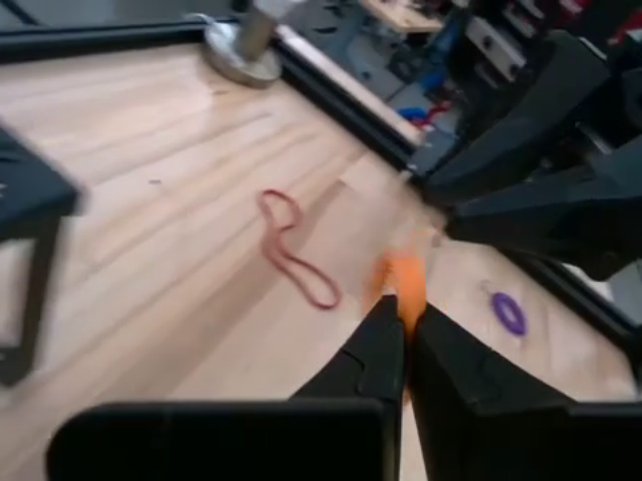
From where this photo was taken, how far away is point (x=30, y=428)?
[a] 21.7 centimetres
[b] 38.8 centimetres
[a] 21.7 centimetres
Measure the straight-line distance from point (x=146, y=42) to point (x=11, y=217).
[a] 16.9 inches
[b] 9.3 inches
[a] 16.9 inches
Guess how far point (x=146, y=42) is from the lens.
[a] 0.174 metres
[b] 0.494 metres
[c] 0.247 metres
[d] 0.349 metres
[b] 0.494 metres
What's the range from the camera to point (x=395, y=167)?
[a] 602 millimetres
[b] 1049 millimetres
[a] 602 millimetres
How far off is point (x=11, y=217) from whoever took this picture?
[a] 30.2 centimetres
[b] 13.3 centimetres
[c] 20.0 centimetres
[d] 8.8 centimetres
[b] 13.3 centimetres
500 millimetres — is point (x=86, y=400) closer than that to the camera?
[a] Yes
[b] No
[a] Yes
